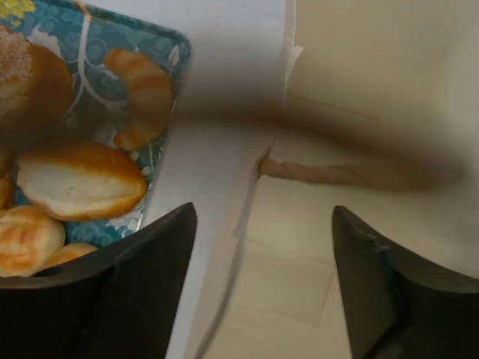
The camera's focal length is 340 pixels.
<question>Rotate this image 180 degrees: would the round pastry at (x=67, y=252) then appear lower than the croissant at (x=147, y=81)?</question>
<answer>no</answer>
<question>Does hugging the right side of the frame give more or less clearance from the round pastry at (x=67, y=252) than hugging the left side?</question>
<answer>more</answer>
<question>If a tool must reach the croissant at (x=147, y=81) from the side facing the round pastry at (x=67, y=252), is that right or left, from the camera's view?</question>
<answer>left</answer>
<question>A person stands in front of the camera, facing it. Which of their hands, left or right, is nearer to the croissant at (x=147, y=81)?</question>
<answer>right</answer>
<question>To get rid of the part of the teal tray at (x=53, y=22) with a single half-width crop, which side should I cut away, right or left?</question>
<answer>left</answer>
